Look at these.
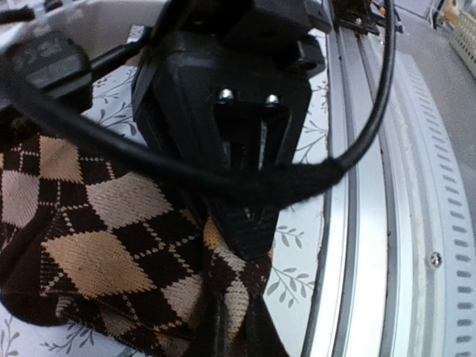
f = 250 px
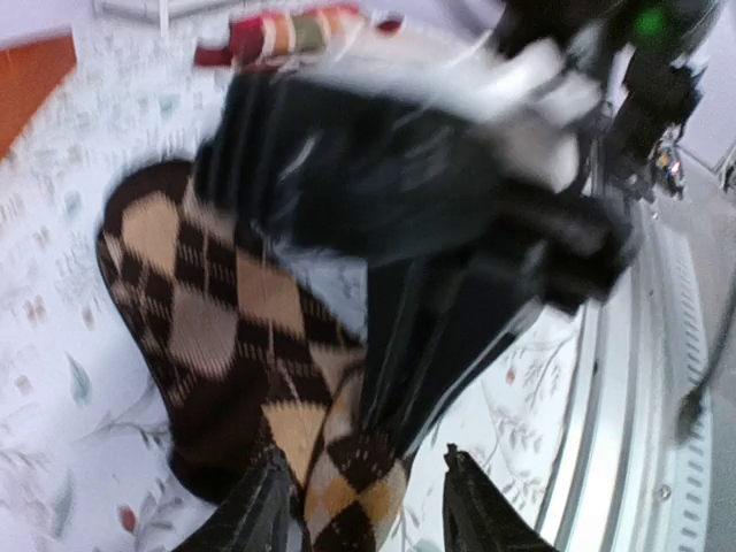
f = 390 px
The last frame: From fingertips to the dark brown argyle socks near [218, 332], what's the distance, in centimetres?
10.2 centimetres
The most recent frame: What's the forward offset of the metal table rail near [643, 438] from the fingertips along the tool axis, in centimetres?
5.3 centimetres
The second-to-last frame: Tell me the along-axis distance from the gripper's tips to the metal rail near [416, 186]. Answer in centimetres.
6.8 centimetres
